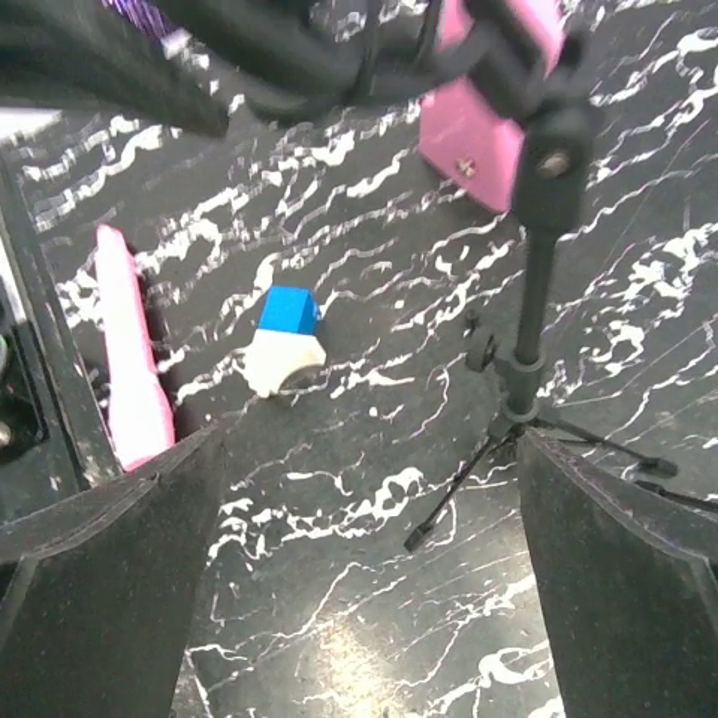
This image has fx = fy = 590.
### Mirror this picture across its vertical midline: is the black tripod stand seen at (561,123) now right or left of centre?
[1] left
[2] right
[1]

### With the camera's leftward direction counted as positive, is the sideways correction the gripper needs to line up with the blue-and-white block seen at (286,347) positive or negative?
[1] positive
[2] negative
[1]

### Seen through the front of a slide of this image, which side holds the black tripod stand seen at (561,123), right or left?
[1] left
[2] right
[2]

